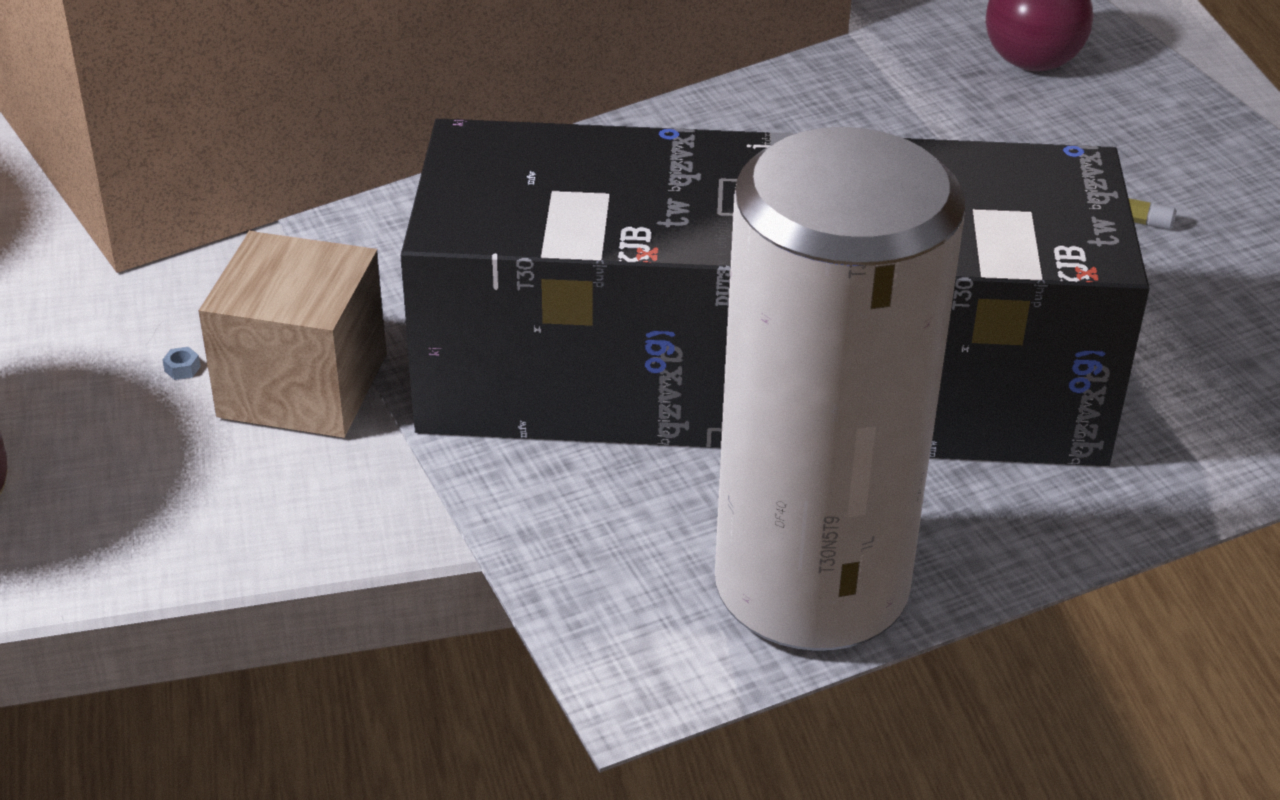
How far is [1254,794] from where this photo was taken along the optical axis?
57.69 inches

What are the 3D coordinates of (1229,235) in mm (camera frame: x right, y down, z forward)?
(200, -56, 669)

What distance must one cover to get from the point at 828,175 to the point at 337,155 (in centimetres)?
26.1

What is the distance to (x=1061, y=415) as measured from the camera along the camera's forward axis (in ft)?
1.86

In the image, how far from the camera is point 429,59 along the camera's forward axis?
666mm

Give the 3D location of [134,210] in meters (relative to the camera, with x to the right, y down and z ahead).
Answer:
(-0.163, -0.061, 0.635)

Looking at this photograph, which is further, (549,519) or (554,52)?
(554,52)

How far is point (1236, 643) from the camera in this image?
1.58 m

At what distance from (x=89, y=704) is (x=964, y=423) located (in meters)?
1.10

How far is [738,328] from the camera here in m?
0.47

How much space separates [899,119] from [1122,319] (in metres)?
0.20

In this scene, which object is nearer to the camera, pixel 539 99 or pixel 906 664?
pixel 539 99

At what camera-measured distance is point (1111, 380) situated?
1.828ft

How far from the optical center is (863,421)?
18.33 inches

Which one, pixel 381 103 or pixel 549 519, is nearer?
pixel 549 519

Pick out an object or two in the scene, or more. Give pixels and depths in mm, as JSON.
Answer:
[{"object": "can", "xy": [832, 381], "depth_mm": 457}, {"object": "box", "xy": [634, 289], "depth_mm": 546}]

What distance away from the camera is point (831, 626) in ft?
1.68

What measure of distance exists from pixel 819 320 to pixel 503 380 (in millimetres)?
148
